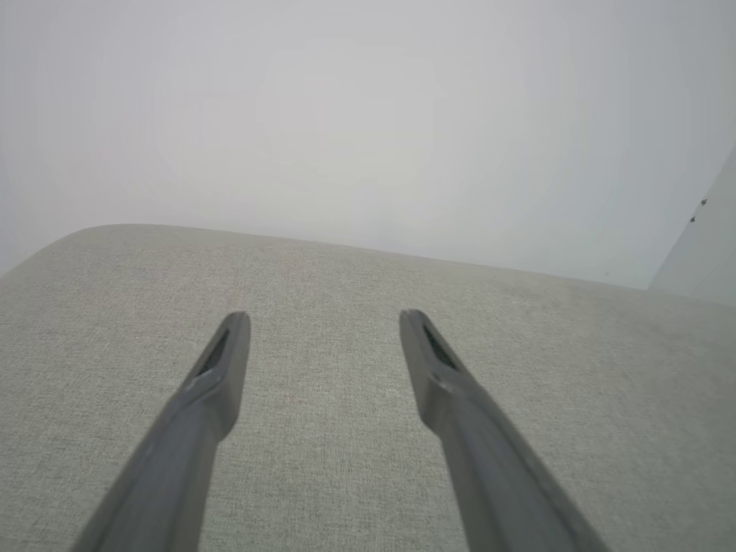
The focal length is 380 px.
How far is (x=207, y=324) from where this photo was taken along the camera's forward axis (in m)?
0.320

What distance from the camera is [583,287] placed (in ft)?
1.783

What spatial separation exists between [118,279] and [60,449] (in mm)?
206

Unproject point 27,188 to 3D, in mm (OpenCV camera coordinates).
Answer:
(-618, -159, 603)

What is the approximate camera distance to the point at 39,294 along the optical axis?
332 millimetres

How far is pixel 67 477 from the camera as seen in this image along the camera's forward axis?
7.72 inches

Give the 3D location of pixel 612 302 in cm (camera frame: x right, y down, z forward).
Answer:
(30.8, 3.3, 50.9)

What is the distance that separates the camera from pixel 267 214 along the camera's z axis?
0.682m

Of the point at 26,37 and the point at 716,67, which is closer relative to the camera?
the point at 26,37

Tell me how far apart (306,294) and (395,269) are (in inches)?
5.40

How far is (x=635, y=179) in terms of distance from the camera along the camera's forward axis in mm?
725

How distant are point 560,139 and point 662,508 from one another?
583 mm

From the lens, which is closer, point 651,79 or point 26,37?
point 26,37

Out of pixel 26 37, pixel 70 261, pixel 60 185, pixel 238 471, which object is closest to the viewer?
pixel 238 471

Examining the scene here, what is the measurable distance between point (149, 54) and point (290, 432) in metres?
0.594

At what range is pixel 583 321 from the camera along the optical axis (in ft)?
1.446

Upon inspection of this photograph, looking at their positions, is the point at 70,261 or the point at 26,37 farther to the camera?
the point at 26,37

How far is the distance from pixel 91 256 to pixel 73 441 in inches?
10.72

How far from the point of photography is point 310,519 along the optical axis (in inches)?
8.25

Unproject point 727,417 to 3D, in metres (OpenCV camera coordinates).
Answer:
(0.309, 0.122, 0.346)

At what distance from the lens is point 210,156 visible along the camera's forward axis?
620mm

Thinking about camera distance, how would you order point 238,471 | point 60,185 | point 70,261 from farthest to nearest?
point 60,185
point 70,261
point 238,471

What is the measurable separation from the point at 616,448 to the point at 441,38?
0.562 metres
